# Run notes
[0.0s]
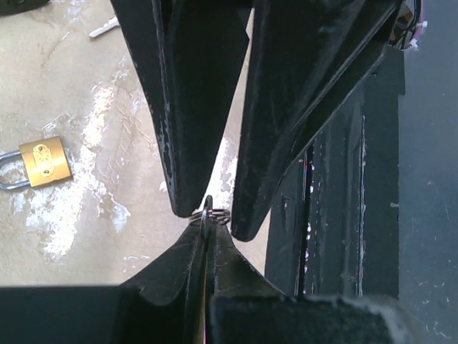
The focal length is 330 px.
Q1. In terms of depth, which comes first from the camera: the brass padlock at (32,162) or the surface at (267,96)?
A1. surface at (267,96)

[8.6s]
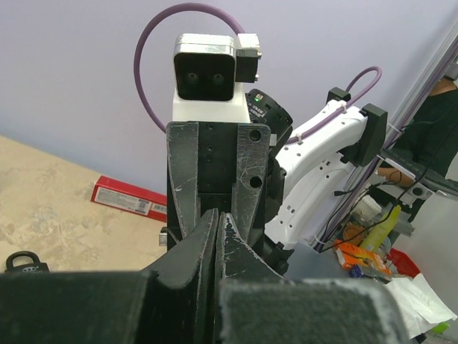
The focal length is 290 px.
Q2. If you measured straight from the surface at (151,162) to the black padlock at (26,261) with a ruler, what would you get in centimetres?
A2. 40.2

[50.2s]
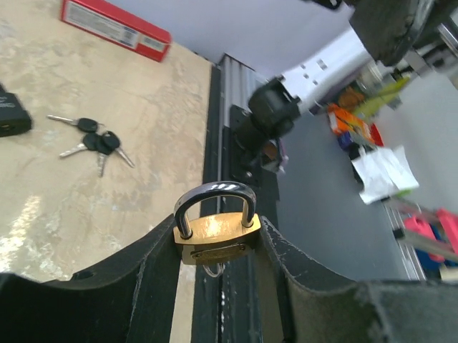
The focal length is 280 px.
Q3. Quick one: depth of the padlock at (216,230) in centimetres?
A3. 11.8

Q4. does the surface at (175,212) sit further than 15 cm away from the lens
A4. No

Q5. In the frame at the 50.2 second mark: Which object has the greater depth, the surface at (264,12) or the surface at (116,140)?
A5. surface at (264,12)

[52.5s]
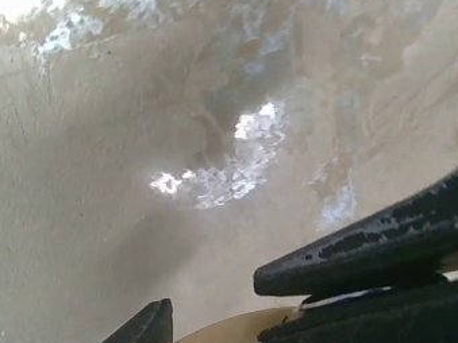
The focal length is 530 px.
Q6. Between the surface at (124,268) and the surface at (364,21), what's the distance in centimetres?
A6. 12.9

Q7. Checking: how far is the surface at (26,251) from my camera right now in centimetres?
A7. 17.4

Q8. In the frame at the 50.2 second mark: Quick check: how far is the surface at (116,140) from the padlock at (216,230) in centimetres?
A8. 33.8

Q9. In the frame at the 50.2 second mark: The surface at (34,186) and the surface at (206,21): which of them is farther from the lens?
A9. surface at (206,21)

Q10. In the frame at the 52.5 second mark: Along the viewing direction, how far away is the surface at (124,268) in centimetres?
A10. 18.7

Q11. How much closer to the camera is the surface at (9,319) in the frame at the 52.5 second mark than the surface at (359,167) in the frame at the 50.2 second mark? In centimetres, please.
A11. 58.5

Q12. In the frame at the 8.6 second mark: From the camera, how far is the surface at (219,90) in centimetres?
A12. 21.2

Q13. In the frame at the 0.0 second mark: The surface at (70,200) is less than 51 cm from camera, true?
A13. Yes

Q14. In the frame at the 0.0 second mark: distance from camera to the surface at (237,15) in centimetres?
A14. 10.3

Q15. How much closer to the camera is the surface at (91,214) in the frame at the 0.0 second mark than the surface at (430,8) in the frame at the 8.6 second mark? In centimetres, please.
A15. 38.0

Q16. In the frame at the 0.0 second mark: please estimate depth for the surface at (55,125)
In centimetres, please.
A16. 28.5

